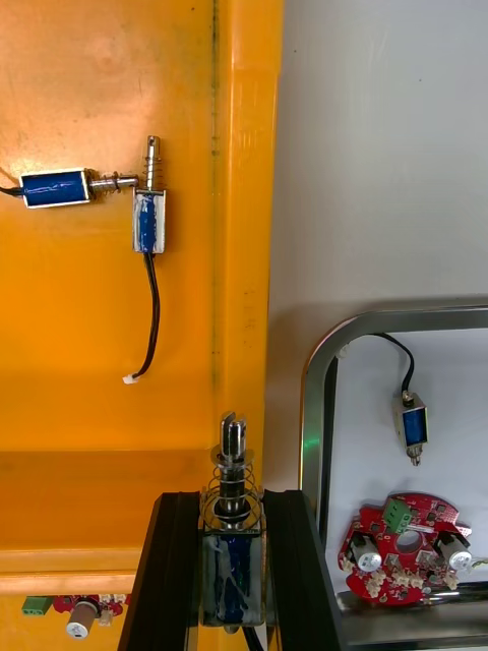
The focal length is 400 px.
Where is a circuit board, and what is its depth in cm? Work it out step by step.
Location: (402, 575)
Endpoints: (347, 534), (445, 560)
Size in the image = sqrt((445 - 347)**2 + (560 - 534)**2) = 101 px
Physical size ~ 7.3 cm
Depth = focal length * physical size / size in the image = 400 * 7.3 / 101 = 28.9 cm
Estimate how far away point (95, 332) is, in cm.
22.0
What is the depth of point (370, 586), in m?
0.276
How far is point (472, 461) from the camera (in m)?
0.261
